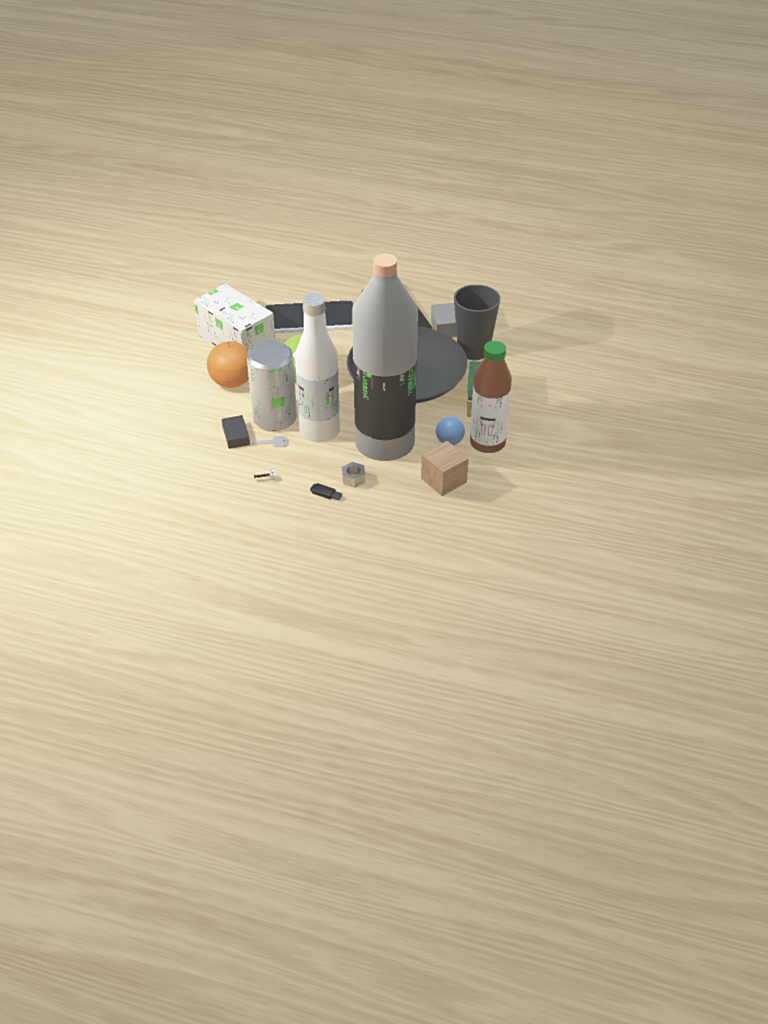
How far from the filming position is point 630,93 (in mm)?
2609

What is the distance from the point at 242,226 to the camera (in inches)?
88.05

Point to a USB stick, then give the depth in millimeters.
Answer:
[325,491], 1732 millimeters

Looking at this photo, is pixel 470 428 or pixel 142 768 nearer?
pixel 142 768

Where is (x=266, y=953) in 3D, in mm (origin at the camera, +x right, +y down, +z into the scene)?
(-119, 449, 1259)

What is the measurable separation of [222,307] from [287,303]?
0.496 feet

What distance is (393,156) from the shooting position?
2418 millimetres

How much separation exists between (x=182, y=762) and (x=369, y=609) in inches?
12.39

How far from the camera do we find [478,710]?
1475mm

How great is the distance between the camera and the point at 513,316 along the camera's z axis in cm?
204.1

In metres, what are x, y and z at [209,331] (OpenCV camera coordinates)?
(-0.277, -0.287, 1.966)

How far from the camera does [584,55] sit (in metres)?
2.738

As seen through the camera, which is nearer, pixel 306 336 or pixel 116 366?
pixel 306 336

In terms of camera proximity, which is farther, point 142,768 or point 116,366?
point 116,366

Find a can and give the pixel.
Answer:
(272, 385)

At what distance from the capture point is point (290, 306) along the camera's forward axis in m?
2.046

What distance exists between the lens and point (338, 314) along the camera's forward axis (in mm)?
2030

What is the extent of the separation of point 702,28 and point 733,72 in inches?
8.89

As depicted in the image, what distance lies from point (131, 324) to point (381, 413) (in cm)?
53.4
